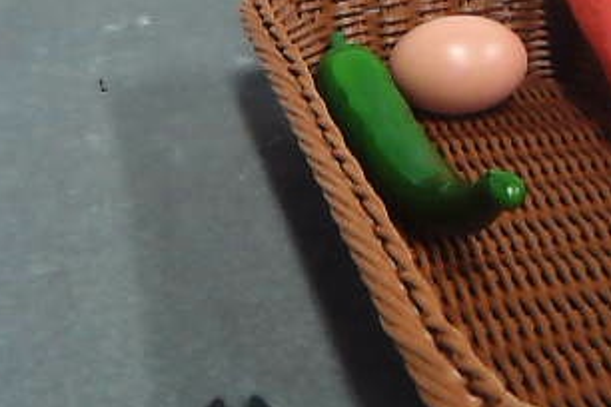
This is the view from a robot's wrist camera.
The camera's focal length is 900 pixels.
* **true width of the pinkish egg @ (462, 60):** 5.9 cm
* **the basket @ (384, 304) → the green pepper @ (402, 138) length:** 12.6 cm
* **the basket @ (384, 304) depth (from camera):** 22.8 cm
